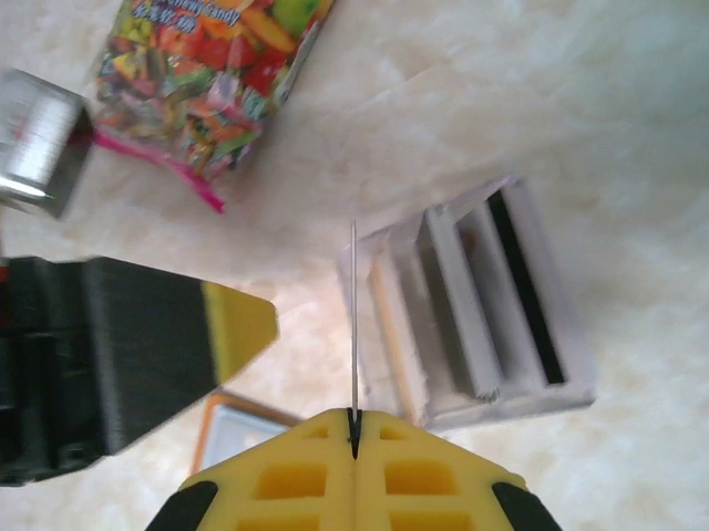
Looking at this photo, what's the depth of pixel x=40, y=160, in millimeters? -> 144 mm
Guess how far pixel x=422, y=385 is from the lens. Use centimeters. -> 19.9 cm
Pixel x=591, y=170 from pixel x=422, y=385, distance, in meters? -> 0.152 m
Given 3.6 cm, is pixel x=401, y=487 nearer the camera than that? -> No
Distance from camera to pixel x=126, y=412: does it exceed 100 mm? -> Yes
